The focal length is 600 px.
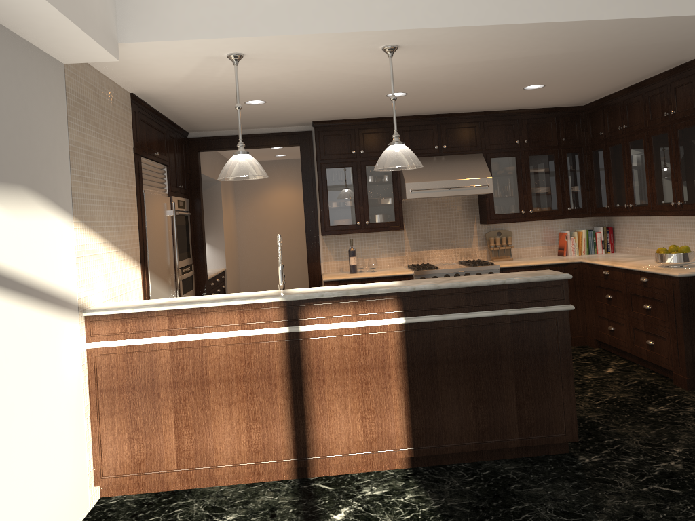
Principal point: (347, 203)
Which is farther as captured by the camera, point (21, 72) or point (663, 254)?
point (663, 254)

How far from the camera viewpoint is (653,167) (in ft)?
17.9

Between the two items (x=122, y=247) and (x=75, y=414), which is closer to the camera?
(x=75, y=414)

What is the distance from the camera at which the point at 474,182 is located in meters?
6.33

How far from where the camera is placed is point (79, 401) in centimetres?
326

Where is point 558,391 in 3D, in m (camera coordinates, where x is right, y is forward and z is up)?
(1.26, 3.58, -1.12)

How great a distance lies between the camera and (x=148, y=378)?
3434mm

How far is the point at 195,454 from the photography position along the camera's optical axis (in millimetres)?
3437

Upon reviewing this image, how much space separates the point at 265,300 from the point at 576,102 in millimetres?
4545

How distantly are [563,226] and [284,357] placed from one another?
15.0 ft

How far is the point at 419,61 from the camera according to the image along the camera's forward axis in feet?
14.0

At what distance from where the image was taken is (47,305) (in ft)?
9.72

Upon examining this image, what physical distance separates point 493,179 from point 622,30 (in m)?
2.94

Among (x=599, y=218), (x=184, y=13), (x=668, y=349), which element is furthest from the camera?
(x=599, y=218)

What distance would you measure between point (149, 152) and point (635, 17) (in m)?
3.77

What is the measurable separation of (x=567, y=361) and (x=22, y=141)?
10.5ft

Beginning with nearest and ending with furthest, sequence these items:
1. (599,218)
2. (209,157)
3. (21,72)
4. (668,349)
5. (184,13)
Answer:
(21,72) < (184,13) < (668,349) < (599,218) < (209,157)

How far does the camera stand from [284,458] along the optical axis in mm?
3467

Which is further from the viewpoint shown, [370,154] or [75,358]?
[370,154]

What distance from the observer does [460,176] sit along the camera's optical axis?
6.36m

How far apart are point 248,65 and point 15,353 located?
2.28 meters

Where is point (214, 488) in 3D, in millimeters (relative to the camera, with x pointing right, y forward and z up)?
(-777, 3489, -1655)

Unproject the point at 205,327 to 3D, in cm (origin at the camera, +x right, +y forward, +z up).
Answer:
(-82, 345, -71)
